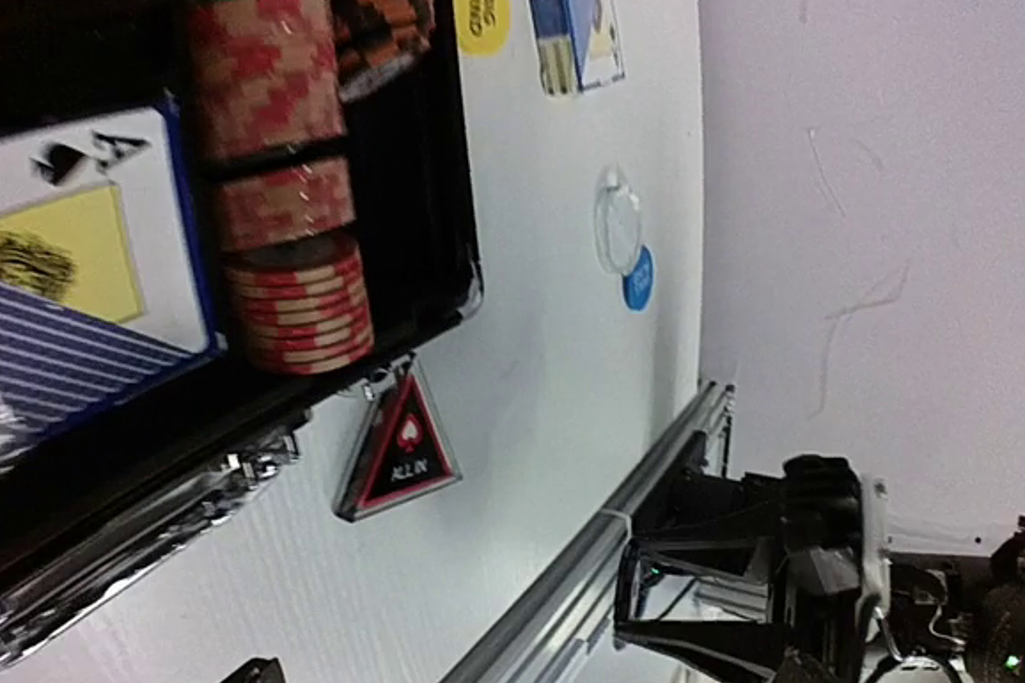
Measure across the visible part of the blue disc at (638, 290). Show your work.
Physical size ~ 4.0 cm
Edge pixels: (638, 259), (638, 311)
Apparent size = 311 - 259 = 52 px
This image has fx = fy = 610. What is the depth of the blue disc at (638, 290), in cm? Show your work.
Distance from the camera = focal length * physical size / apparent size = 610 * 4.0 / 52 = 46.9 cm
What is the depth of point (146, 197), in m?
0.113
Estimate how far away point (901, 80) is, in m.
0.480
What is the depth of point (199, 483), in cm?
16.1
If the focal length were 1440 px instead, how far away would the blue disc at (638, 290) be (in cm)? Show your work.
Distance from the camera = focal length * physical size / apparent size = 1440 * 4.0 / 52 = 110.8 cm
